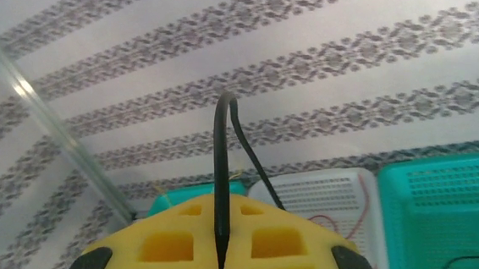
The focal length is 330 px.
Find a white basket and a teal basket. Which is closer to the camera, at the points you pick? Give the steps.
White basket: pixel (333, 194), depth ≈ 69.7 cm
Teal basket: pixel (432, 196), depth ≈ 61.6 cm
Compare the depths: 61.6 < 69.7
Closer: teal basket
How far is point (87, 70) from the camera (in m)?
0.79
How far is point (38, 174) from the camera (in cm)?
86.8
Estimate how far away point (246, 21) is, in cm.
60.7
